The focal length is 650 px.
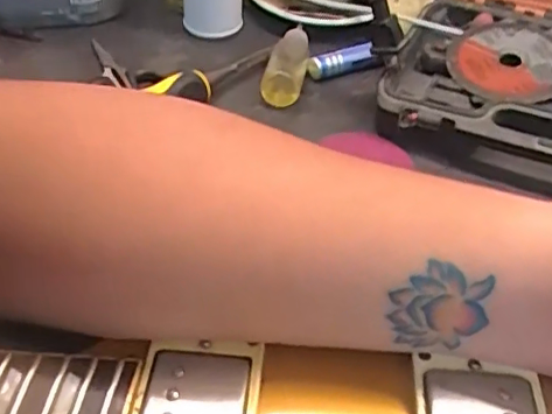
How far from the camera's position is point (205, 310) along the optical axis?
0.25 meters

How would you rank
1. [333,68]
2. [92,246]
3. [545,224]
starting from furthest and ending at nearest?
[333,68], [92,246], [545,224]

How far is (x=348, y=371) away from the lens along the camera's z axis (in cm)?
25.4

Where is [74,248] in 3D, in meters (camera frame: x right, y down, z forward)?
(-0.076, 0.016, 0.244)

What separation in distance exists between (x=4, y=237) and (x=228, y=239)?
0.278ft

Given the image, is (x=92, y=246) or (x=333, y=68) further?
(x=333, y=68)

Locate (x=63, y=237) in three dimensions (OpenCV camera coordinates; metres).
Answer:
(-0.080, 0.011, 0.244)

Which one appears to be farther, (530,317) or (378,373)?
(378,373)

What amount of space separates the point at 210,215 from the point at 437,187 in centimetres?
8.3

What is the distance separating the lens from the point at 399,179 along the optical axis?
247 mm

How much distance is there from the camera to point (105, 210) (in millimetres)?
241

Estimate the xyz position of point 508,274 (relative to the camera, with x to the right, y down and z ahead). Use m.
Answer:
(0.078, 0.023, 0.219)

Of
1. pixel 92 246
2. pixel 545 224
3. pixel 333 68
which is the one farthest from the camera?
pixel 333 68

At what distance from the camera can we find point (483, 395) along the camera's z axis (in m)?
0.23

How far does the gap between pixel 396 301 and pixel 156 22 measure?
15.62 inches

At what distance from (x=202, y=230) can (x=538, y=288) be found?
116 mm

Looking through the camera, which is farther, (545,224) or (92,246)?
(92,246)

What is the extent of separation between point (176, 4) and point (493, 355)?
0.43 metres

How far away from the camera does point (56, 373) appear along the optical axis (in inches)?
9.75

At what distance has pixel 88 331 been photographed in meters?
0.26

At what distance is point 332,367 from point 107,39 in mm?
433

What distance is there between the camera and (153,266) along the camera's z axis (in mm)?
242

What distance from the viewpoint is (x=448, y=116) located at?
0.43 metres
